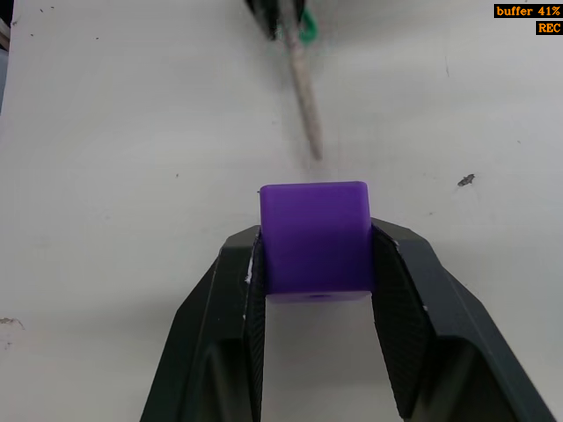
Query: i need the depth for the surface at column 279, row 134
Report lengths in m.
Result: 0.117 metres.
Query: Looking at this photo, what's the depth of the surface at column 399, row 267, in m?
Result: 0.069 metres from the camera.
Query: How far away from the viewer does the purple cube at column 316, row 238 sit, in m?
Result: I'd estimate 0.084 metres.
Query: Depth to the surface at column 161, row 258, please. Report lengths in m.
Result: The surface at column 161, row 258 sits about 0.105 metres away.
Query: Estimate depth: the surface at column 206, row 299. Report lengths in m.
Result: It's 0.066 metres away.
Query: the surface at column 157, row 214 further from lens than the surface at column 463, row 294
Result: yes
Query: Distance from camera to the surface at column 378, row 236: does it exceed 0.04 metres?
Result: yes
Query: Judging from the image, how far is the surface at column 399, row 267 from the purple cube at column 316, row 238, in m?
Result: ~0.022 metres
